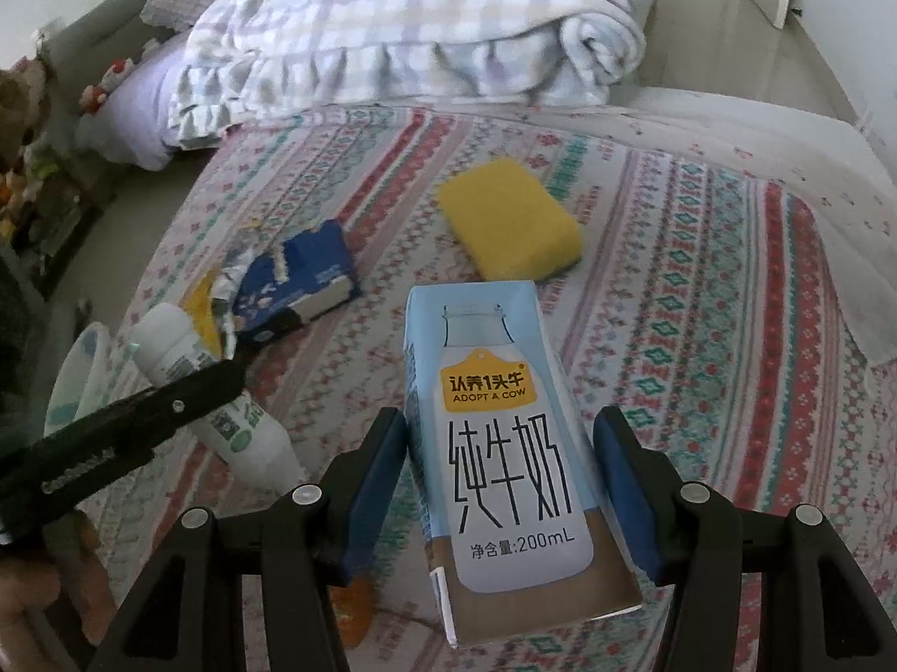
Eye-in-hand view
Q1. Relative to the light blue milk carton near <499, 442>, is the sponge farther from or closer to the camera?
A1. farther

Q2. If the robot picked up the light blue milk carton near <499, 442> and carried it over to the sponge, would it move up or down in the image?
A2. up

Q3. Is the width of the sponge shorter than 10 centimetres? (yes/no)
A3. Yes.

